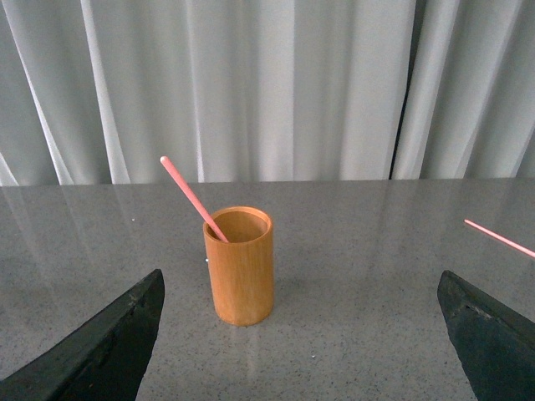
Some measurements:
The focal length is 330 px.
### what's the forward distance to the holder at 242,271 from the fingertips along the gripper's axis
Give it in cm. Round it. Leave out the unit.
20

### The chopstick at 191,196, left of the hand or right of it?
left

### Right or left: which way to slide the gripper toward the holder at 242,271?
left

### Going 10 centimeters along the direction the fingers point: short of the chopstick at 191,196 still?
Yes

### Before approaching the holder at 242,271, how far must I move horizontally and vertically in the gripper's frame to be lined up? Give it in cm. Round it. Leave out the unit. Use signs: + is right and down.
[-4, 17]

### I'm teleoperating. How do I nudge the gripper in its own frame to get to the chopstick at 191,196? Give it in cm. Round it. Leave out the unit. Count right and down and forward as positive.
[-9, 10, 24]

